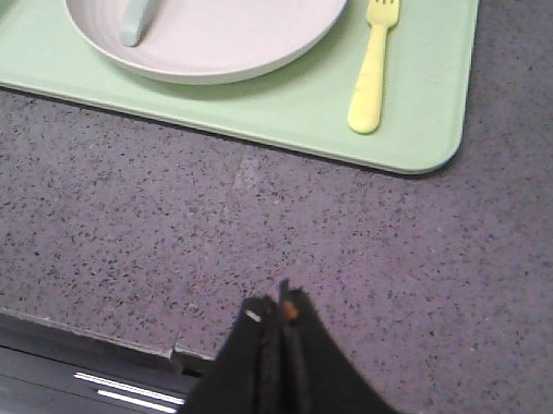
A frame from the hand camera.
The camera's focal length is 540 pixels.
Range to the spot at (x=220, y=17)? 43.1 centimeters
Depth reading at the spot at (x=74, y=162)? 35.9 centimeters
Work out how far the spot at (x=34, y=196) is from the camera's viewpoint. 34.6 centimeters
